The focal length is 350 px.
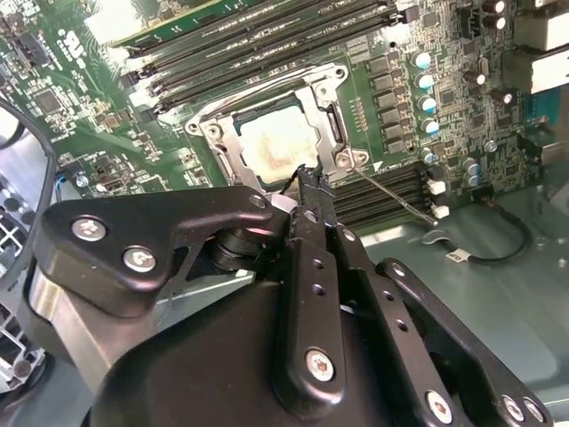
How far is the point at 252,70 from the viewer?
0.200 m

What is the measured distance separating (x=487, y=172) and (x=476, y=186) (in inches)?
0.47

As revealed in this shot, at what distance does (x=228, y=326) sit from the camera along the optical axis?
0.069 metres

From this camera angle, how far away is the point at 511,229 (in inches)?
8.67

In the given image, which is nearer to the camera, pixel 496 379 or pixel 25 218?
pixel 496 379

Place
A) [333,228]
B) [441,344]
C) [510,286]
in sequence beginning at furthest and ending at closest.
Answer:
1. [510,286]
2. [333,228]
3. [441,344]

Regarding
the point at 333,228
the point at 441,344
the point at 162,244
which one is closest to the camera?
the point at 162,244

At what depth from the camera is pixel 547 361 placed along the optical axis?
15.9 cm

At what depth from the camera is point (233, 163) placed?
0.739 ft

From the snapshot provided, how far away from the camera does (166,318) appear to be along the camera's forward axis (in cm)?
26.8

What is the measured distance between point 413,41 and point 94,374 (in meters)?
0.209

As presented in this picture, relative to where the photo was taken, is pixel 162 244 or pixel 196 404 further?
pixel 162 244

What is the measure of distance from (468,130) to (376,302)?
0.181 m

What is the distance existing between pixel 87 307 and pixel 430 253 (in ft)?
0.714

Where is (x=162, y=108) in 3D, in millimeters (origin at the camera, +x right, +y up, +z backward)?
(-69, 60, -202)

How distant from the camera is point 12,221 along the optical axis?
257 mm

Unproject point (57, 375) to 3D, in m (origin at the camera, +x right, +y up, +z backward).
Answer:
(-0.168, -0.122, -0.259)

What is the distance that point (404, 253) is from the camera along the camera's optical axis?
0.801 feet

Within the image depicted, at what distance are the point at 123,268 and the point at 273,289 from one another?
0.035 meters

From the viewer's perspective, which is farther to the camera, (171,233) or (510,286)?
(510,286)

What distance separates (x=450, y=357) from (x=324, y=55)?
0.165 meters

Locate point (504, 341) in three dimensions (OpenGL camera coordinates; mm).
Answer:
(110, -64, -173)

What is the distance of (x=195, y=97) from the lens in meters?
0.207
